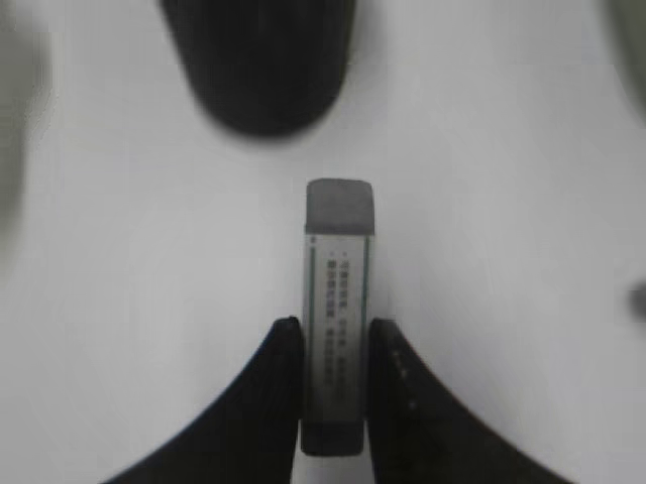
Prompt: Checking: how far is the grey eraser at pixel (340,273) from the spot at pixel (66,355)?
(A) 1419mm (B) 149mm (C) 316mm (D) 670mm
Response: B

Prompt: Checking: how far is the black pen holder at pixel (257,61) from the spot at pixel (57,322)?
(A) 133mm (B) 264mm (C) 1043mm (D) 524mm
Response: A

Prompt: Checking: how far is the spot at pixel (432,389) from the spot at pixel (547,245)?
(A) 156mm (B) 295mm (C) 556mm (D) 83mm
Response: A

Prompt: Checking: how far is the spot at pixel (278,381) from the spot at pixel (272,271)?
(A) 57mm (B) 27mm (C) 123mm
Response: C

Prompt: What depth would a depth sensor at the camera report for the spot at pixel (272,271)?
(A) 909mm (B) 211mm (C) 1888mm (D) 438mm
Response: B

Prompt: I want to know how far the spot at pixel (266,126) is from the camera.
(A) 403mm (B) 217mm
Response: B

Prompt: The grey eraser at pixel (340,273) — depth?
(A) 459mm (B) 955mm (C) 220mm (D) 106mm
Response: D

Prompt: Which object, the spot at pixel (57,322) or the black pen holder at pixel (257,61), has more distance to the camera?
(A) the spot at pixel (57,322) (B) the black pen holder at pixel (257,61)
Response: A

